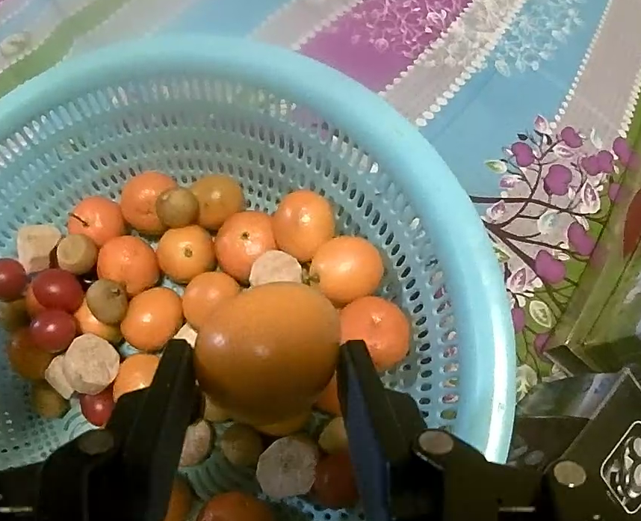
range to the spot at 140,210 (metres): 0.27
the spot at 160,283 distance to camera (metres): 0.28
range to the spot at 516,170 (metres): 0.29
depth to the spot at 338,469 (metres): 0.22
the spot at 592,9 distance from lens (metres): 0.34
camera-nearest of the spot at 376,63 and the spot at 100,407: spot at 100,407
